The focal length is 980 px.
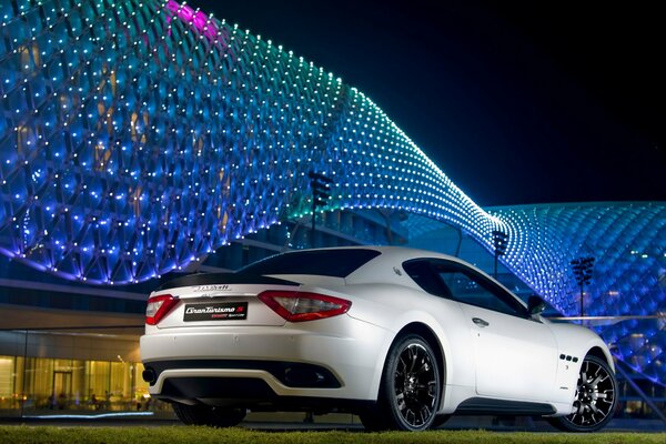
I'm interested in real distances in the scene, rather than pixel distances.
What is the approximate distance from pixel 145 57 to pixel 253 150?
12.8m

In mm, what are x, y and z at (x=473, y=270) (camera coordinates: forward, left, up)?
(8695, -1242, -427)

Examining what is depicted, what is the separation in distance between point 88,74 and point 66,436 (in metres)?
35.0

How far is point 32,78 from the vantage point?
3525 cm

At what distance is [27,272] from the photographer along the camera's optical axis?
51719 mm

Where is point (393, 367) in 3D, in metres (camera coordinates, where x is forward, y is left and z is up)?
(7.19, -0.44, -1.07)

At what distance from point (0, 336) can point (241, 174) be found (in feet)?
115

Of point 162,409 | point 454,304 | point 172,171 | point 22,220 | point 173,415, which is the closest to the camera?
point 454,304

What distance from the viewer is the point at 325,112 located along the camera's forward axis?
2463 inches

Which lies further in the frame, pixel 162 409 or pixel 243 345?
pixel 162 409

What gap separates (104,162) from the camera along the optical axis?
138ft

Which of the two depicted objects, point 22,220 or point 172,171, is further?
point 172,171

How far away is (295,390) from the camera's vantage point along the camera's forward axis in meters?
6.86

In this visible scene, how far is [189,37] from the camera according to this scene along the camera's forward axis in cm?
4691

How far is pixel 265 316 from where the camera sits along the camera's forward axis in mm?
6996

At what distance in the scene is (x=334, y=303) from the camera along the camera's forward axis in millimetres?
6910

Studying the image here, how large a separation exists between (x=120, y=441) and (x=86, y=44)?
34.9 m

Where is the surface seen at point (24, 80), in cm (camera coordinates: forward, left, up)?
(3475, 1089, 500)

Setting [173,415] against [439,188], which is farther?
[439,188]

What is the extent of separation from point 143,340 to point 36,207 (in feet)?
109

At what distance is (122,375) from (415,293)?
1875 inches

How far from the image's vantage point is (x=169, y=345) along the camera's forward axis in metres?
7.40

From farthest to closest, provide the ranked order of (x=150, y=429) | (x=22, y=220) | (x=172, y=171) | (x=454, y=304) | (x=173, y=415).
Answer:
(x=172, y=171) → (x=22, y=220) → (x=173, y=415) → (x=454, y=304) → (x=150, y=429)
